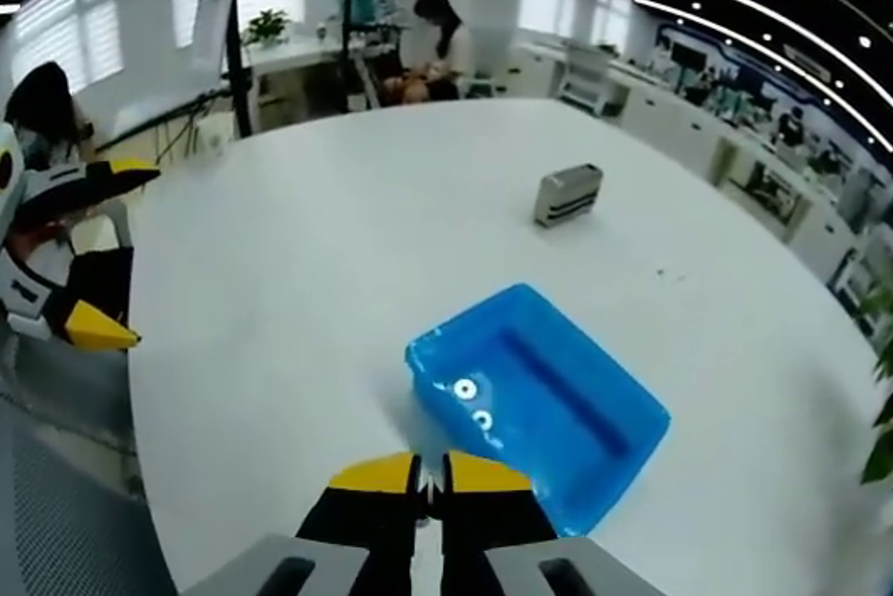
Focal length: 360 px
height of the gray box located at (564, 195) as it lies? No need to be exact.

It stands 7cm high.

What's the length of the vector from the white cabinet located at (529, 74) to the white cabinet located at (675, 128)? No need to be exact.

About 143cm, straight-line.

